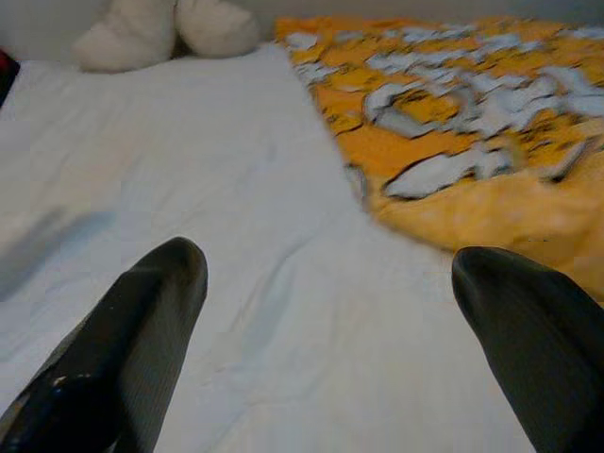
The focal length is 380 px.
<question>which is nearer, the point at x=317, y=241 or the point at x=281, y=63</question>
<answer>The point at x=317, y=241</answer>
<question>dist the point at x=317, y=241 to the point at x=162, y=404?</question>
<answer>0.273 meters</answer>
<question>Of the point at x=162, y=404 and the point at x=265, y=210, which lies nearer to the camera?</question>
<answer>The point at x=162, y=404</answer>
